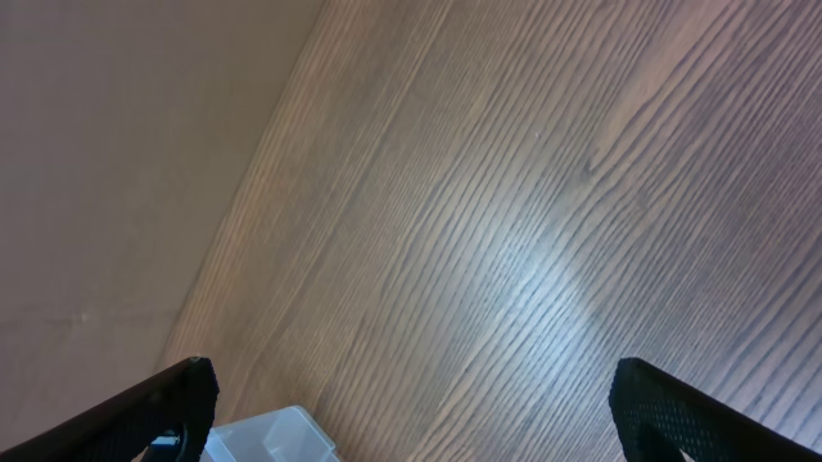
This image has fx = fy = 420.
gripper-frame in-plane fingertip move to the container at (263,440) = left by 151 mm and down by 308 mm
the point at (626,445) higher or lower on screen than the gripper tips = lower
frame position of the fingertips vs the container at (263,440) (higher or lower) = higher
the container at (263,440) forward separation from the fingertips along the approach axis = 228 mm
